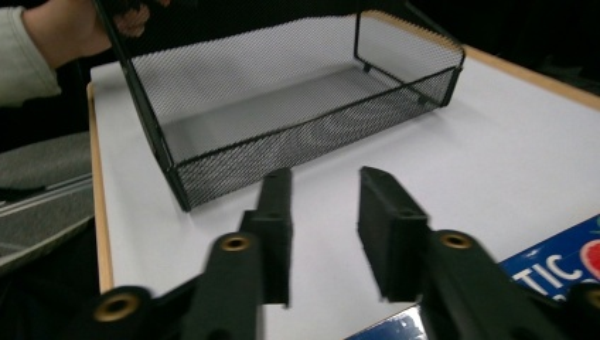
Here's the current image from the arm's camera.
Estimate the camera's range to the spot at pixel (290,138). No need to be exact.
approx. 0.26 metres
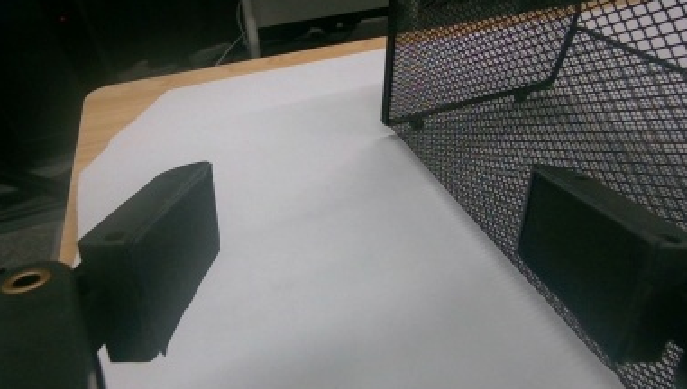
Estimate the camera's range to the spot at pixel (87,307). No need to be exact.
approx. 0.07 metres
